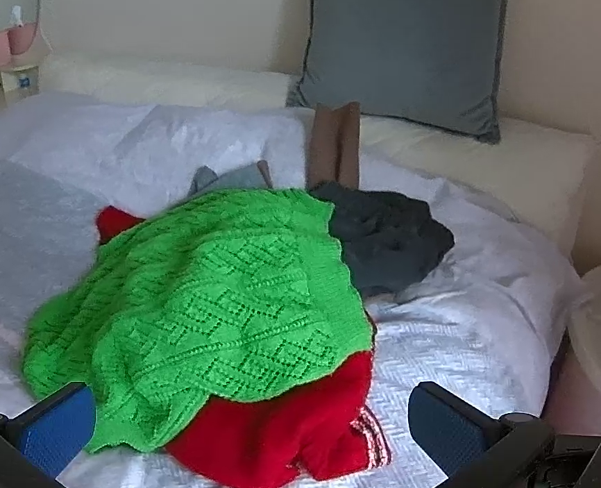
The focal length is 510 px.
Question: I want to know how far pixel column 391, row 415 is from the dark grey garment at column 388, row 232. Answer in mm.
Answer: 243 millimeters

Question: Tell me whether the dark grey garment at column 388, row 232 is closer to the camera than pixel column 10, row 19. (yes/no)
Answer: yes

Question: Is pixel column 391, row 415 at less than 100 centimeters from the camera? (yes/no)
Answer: yes

